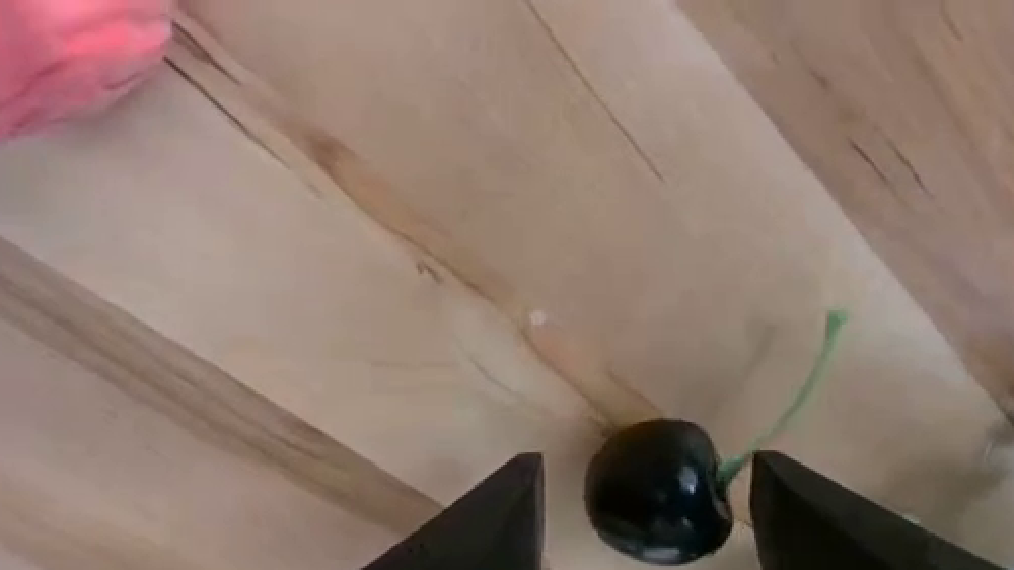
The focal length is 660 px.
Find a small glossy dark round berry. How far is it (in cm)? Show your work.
Pixel: (656, 495)
Opposite edges: (638, 425), (671, 563)
Apparent span = √((671 - 638)² + (563 - 425)²) = 142 px
True span ≈ 2.6 cm
Distance from the camera = focal length × true span / apparent span = 660 × 2.6 / 142 = 12.1 cm
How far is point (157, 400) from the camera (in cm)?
11.0
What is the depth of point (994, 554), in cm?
15.6
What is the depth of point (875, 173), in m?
0.103
